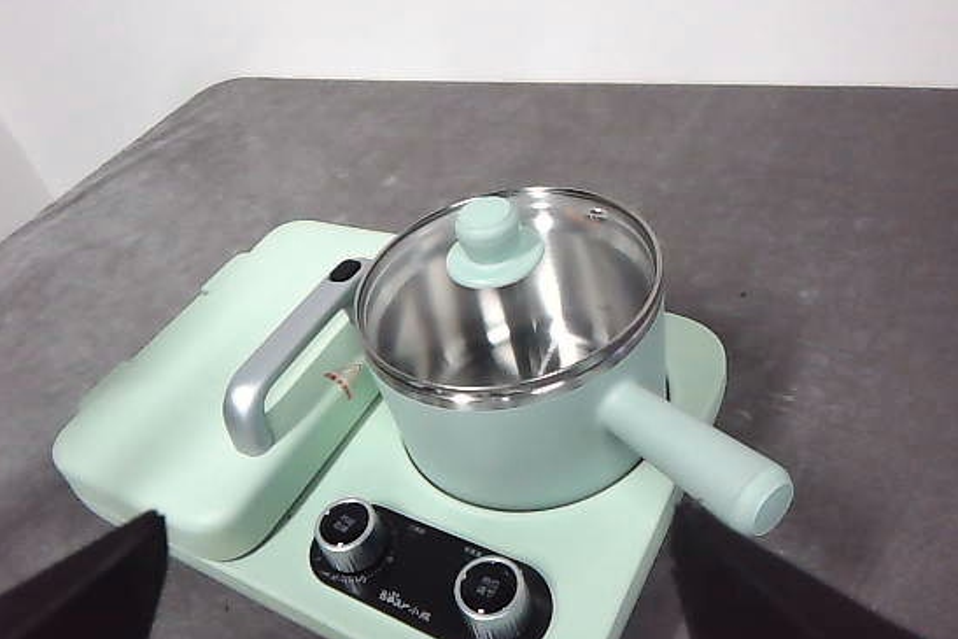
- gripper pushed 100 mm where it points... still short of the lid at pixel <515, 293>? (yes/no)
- yes
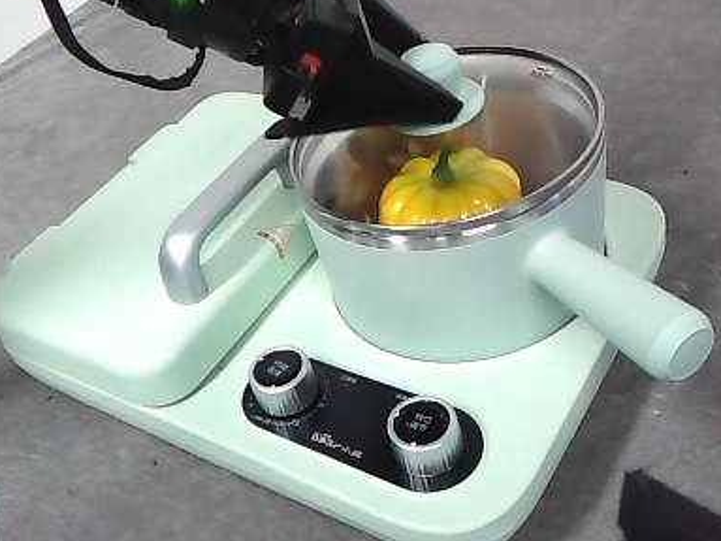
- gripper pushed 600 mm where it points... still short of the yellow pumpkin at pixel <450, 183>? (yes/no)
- no
